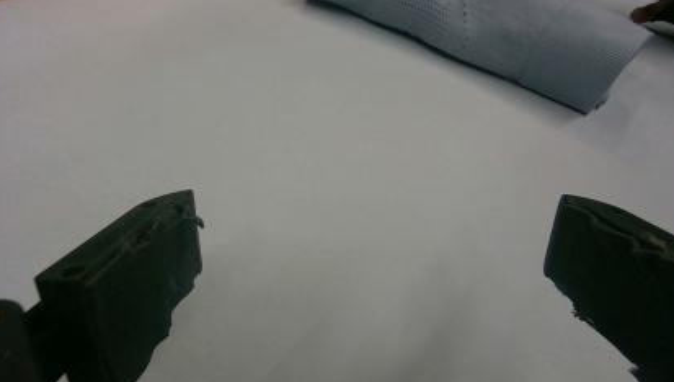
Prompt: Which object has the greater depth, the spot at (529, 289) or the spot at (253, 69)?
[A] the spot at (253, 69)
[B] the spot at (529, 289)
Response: A

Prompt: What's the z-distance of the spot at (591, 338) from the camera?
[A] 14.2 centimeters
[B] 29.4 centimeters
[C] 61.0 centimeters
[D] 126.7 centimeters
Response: A

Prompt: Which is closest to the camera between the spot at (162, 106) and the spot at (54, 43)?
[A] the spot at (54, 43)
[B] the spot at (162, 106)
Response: B

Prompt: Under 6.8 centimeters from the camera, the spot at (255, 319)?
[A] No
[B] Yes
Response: A

